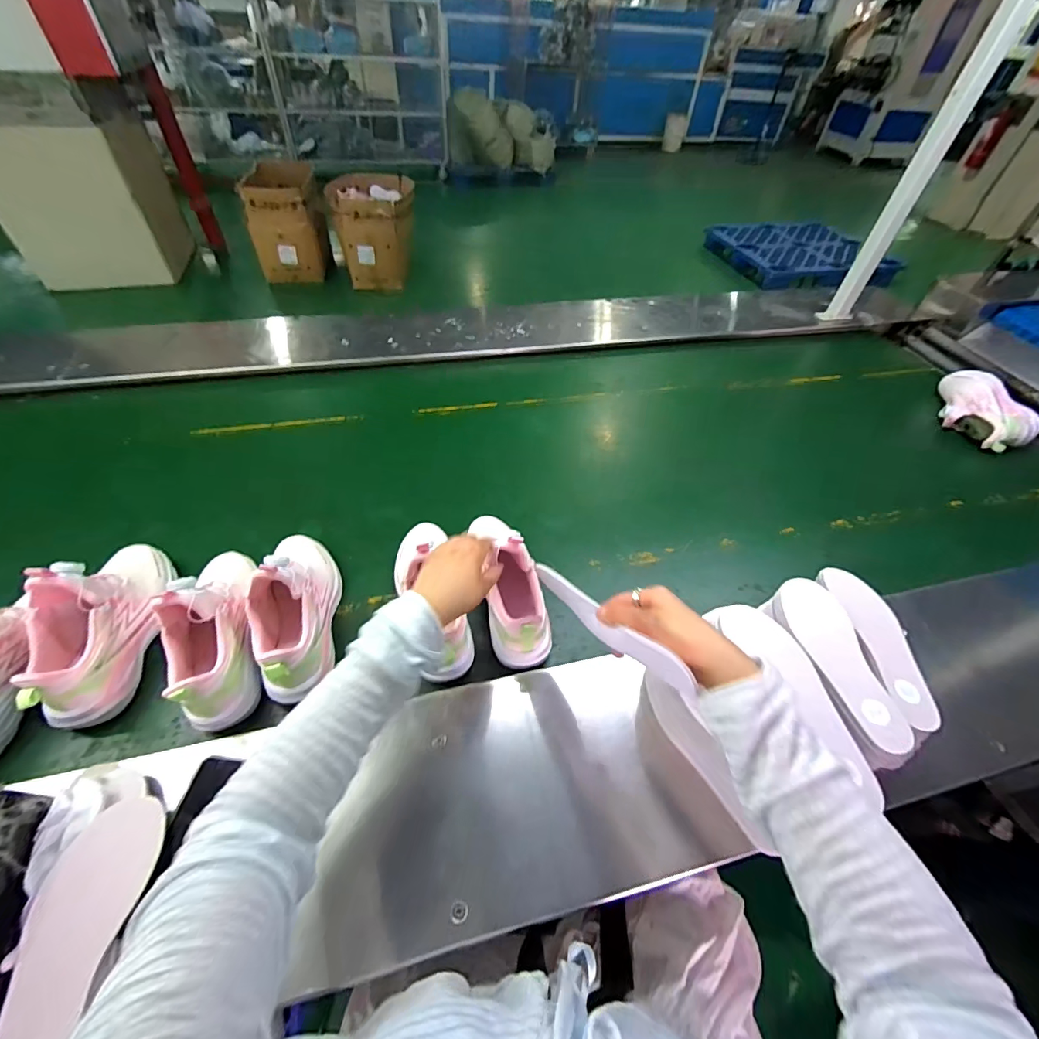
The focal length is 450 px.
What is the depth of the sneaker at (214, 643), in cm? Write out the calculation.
Edges: (214, 557), (222, 731)
Real size across the line of sight ≈ 22.1 cm
Size in pixels = √((222 - 214)² + (731 - 557)²) = 174 px
Depth = focal length × real size / size in pixels = 450 × 22.1 / 174 = 57.2 cm
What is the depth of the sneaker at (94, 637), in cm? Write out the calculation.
Edges: (75, 563), (75, 730)
Real size across the line of sight ≈ 21.1 cm
Size in pixels = 730 - 563 = 167 px
Depth = focal length × real size / size in pixels = 450 × 21.1 / 167 = 56.9 cm
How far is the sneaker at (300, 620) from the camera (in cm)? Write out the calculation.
Edges: (301, 535), (281, 704)
Real size across the line of sight ≈ 22.7 cm
Size in pixels = √((301 - 281)² + (704 - 535)²) = 170 px
Depth = focal length × real size / size in pixels = 450 × 22.7 / 170 = 60.1 cm
